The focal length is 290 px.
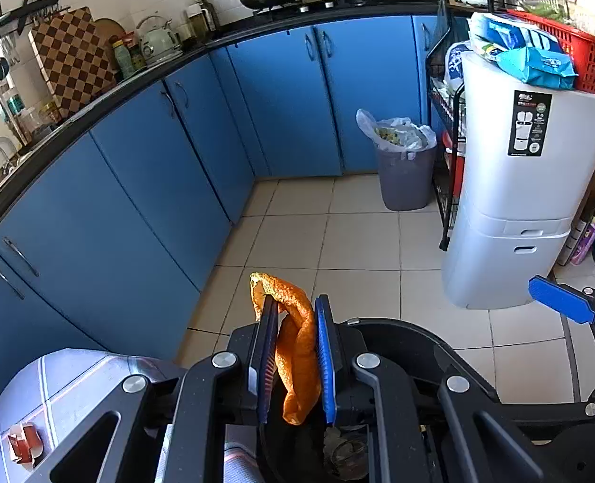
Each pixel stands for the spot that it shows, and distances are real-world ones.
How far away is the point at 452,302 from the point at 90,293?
1.031 meters

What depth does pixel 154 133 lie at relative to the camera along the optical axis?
78.2 centimetres

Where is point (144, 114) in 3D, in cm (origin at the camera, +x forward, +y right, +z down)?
(72.8, -45.9, -37.9)

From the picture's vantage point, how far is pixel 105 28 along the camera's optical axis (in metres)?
0.913

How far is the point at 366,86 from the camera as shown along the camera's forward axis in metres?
1.017

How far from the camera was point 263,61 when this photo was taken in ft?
3.304

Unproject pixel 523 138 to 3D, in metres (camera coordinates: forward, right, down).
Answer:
(0.387, 0.410, -0.185)

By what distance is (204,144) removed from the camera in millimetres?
1034

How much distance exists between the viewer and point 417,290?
2.928 feet

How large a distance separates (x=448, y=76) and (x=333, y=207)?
2.511 ft

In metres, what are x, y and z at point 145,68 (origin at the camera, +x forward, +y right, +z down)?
(1.087, -0.731, -0.829)

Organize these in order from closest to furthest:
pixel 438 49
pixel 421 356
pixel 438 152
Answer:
pixel 421 356
pixel 438 49
pixel 438 152

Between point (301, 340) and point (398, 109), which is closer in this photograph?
point (301, 340)

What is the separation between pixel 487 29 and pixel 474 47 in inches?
2.58

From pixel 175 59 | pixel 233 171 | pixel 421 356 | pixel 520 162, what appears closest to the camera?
pixel 421 356

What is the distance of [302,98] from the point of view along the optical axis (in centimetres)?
110.7

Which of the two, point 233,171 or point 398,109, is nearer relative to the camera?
point 398,109

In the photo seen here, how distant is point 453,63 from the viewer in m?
0.541

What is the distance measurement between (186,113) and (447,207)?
94.0 centimetres

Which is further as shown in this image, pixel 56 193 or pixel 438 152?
pixel 438 152

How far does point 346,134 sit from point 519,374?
1130 mm

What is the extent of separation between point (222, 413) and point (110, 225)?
747mm

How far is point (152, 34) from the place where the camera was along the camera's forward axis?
996 mm
